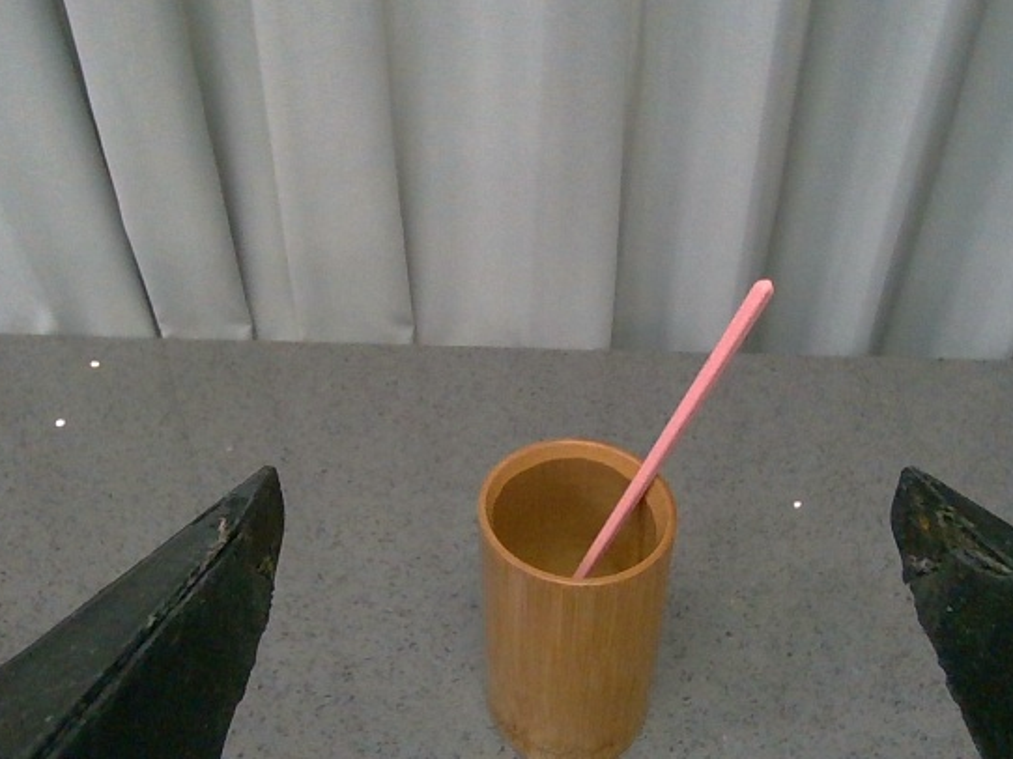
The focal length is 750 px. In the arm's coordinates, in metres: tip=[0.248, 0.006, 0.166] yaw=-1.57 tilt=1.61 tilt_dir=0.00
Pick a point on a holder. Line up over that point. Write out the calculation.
Holder: pixel (569, 668)
Where the gripper would land: below the image
Offset right in the image: about 0.009 m
Offset up in the image: about 0.122 m
Image right, in the arm's axes = (cos(yaw), sin(yaw)) = (cos(-1.57), sin(-1.57)) = (0.001, -1.000)
Image up, in the arm's axes = (-sin(yaw), cos(yaw)) = (1.000, 0.001)
Move = offset right * image right + offset up * image up = 0.009 * (0.001, -1.000) + 0.122 * (1.000, 0.001) = (0.122, -0.009) m
New position = tip + move = (0.248, 0.006) + (0.122, -0.009) = (0.370, -0.003) m
Length of the move = sqrt(0.122^2 + (-0.009)^2) = 0.122 m
Lined up to begin with (within 0.02 m)? 0.122 >= 0.02, so no
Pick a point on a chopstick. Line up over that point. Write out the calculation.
Chopstick: pixel (681, 412)
Where the gripper would land: below the image
Offset right in the image: about 0.058 m
Offset up in the image: about 0.174 m
Image right, in the arm's axes = (cos(yaw), sin(yaw)) = (cos(-1.57), sin(-1.57)) = (0.001, -1.000)
Image up, in the arm's axes = (-sin(yaw), cos(yaw)) = (1.000, 0.001)
Move = offset right * image right + offset up * image up = 0.058 * (0.001, -1.000) + 0.174 * (1.000, 0.001) = (0.174, -0.058) m
New position = tip + move = (0.248, 0.006) + (0.174, -0.058) = (0.422, -0.052) m
Length of the move = sqrt(0.174^2 + (-0.058)^2) = 0.183 m
Lined up to begin with (within 0.02 m)? 0.183 >= 0.02, so no
